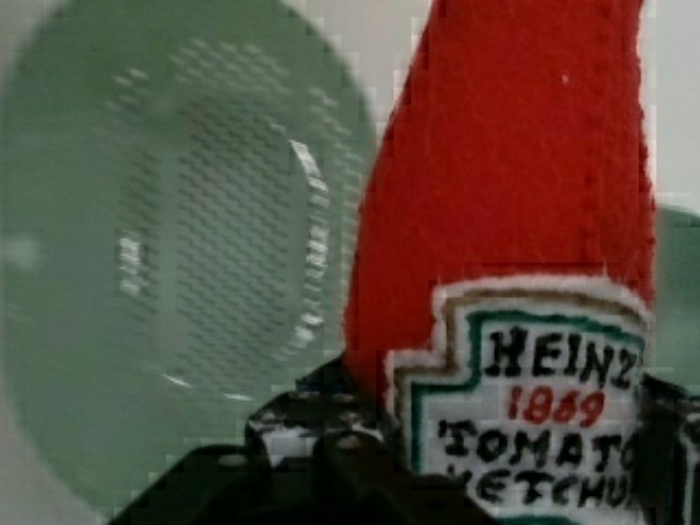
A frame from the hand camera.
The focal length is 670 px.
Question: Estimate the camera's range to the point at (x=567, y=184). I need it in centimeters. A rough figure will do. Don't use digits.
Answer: Twelve centimetres

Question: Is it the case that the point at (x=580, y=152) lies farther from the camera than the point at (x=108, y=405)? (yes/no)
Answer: No

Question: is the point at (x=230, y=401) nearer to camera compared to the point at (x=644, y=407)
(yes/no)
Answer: No

